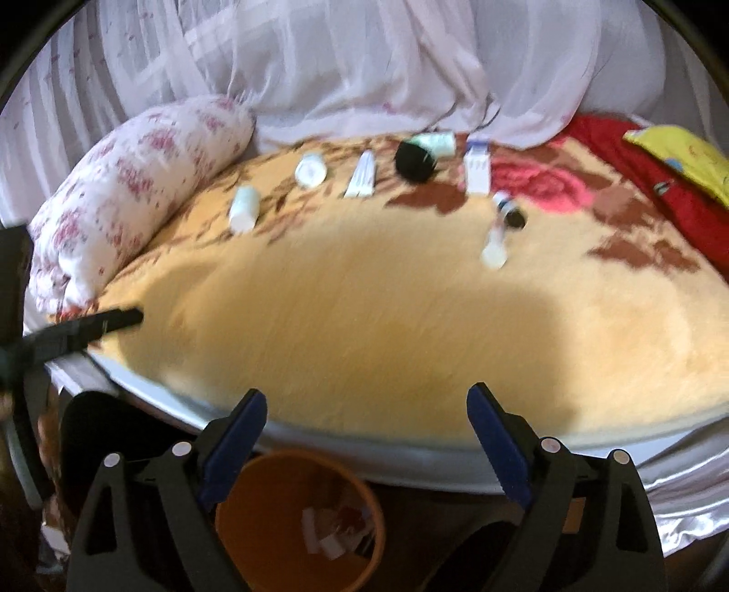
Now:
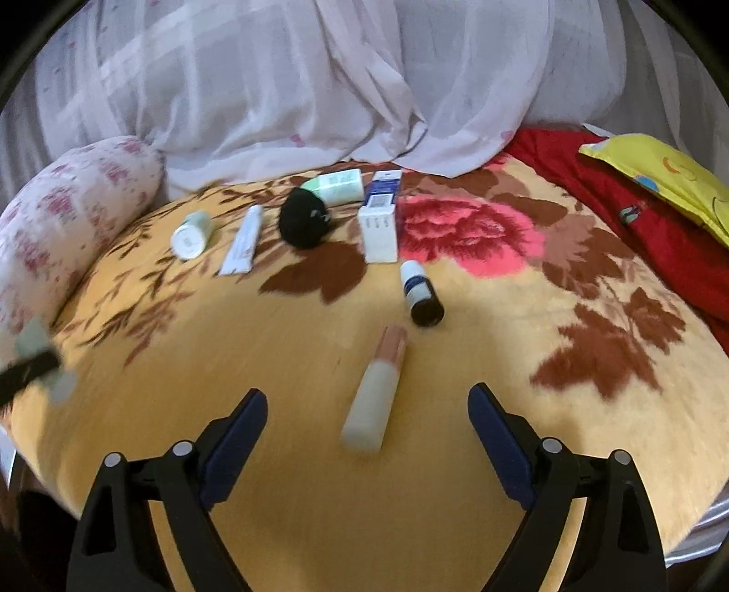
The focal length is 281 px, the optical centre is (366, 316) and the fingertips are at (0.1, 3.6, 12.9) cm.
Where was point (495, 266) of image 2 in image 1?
[558, 206]
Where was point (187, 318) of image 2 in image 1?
[320, 221]
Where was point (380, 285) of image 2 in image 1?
[479, 207]
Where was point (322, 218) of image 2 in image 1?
[430, 163]
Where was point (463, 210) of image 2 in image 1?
[533, 171]
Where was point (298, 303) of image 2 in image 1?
[419, 214]
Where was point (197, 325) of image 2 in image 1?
[333, 225]
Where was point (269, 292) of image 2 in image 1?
[392, 207]
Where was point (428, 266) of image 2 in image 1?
[512, 199]
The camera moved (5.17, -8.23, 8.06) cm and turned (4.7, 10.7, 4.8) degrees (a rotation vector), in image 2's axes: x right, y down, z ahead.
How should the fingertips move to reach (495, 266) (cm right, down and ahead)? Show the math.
In image 1: (558, 206)
Lens distortion: too large to triangulate
Estimated depth: about 23.5 cm
Right of the camera: about 11.8 cm
Down from the camera: about -4.5 cm
From the fingertips = (right, down, depth) - fingertips = (11.8, -4.5, 23.5) - (0.1, 3.6, 12.9) = (11.7, -8.1, 10.6) cm
Between the fingers? no
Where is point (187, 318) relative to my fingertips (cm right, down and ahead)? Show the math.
In image 1: (320, 221)
Lens distortion: too large to triangulate
Estimated depth: about 23.3 cm
Right of the camera: about -17.5 cm
Down from the camera: about 0.2 cm
From the fingertips = (right, down, depth) - fingertips = (-17.5, 0.2, 23.3) - (0.1, 3.6, 12.9) = (-17.6, -3.4, 10.4) cm
Between the fingers? no
